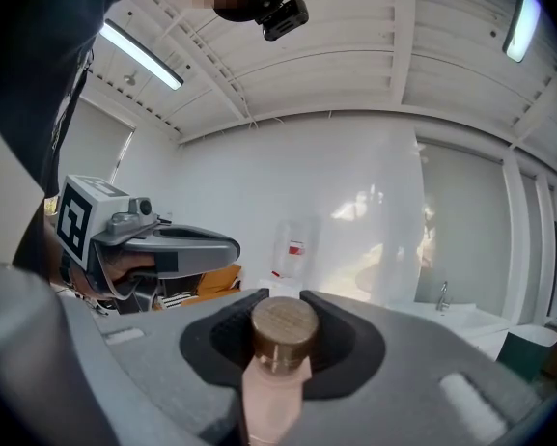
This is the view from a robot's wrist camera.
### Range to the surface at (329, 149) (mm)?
Around 1480 millimeters.

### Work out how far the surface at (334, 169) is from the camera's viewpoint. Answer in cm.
Around 142.3 centimeters.

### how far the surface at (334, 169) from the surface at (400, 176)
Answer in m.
Around 0.685 meters.

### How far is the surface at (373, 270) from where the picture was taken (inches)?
Around 44.8 inches.

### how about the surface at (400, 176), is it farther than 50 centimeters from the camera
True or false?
True.

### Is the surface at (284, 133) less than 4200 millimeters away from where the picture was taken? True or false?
True.

